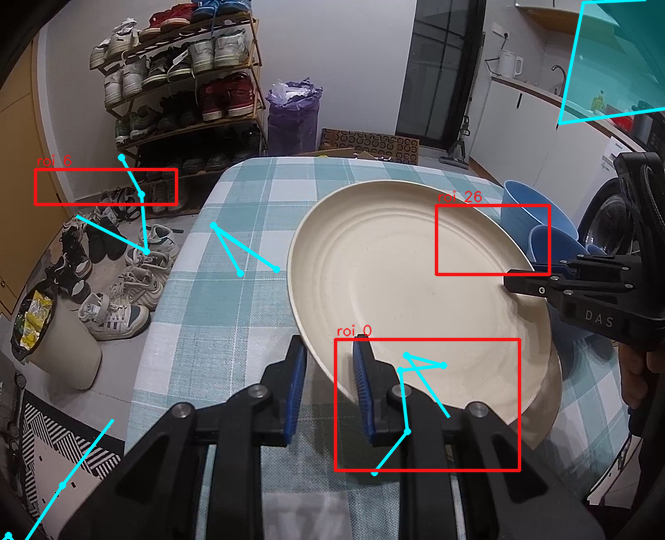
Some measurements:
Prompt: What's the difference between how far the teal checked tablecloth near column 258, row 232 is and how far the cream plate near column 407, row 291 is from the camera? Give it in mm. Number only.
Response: 164

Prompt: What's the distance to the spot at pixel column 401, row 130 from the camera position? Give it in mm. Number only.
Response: 1688

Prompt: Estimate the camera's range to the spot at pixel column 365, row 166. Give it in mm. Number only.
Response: 494

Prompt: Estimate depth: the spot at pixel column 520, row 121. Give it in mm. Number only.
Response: 1105

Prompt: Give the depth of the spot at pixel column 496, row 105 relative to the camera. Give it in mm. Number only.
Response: 1288

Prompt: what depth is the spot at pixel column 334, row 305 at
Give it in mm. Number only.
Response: 146

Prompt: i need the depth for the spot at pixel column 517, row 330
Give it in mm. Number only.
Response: 149

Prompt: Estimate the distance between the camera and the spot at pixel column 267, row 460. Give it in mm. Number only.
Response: 152

